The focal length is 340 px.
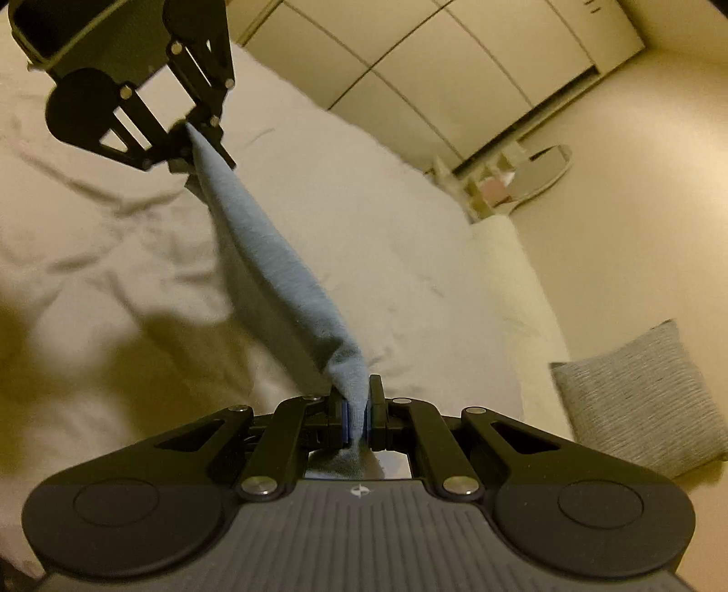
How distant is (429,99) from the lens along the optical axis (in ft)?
5.707

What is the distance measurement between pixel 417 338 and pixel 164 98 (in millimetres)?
734

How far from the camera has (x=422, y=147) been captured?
1.982m

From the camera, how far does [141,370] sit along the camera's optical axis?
11.31 inches

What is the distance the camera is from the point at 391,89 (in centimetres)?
172.8

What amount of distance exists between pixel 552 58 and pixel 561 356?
185.6 centimetres

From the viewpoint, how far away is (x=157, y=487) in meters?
0.049

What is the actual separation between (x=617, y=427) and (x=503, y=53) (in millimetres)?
2007

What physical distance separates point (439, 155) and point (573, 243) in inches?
46.70

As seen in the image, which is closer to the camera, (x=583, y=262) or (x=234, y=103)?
(x=234, y=103)

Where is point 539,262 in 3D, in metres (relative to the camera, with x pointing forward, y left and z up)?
(1.235, -0.711, 0.201)

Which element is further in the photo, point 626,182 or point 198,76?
point 626,182

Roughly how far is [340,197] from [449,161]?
1685mm

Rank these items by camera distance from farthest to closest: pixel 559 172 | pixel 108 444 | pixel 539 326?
pixel 559 172
pixel 539 326
pixel 108 444

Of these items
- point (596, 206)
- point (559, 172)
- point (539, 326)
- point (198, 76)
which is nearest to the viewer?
point (198, 76)

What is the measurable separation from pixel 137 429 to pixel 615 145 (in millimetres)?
1947

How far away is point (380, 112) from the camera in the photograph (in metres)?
1.845

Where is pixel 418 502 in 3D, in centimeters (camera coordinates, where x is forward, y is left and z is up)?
(5.3, -1.0, -3.4)

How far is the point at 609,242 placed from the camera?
3.302 feet

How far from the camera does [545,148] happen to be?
1620 mm

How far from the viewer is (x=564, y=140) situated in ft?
4.939

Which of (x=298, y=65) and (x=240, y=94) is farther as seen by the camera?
(x=298, y=65)

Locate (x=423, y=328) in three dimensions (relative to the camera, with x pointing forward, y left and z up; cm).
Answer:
(63.5, -11.2, -3.0)
